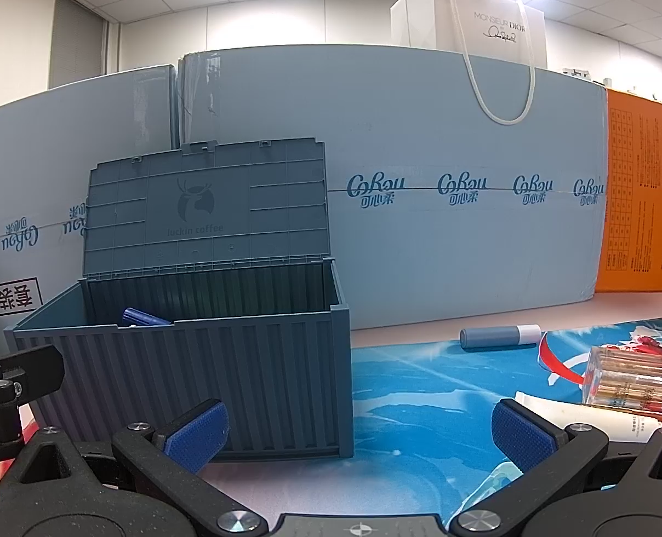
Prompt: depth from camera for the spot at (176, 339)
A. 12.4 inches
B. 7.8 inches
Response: B. 7.8 inches

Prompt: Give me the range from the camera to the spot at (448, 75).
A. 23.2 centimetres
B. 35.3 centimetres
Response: B. 35.3 centimetres

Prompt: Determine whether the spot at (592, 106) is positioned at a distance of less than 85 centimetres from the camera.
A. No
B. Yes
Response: B. Yes

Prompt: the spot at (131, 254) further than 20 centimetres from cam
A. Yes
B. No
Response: A. Yes

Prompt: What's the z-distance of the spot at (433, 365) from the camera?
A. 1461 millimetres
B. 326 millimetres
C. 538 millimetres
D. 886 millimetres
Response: B. 326 millimetres

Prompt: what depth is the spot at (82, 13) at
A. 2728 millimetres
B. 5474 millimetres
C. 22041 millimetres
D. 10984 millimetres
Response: A. 2728 millimetres

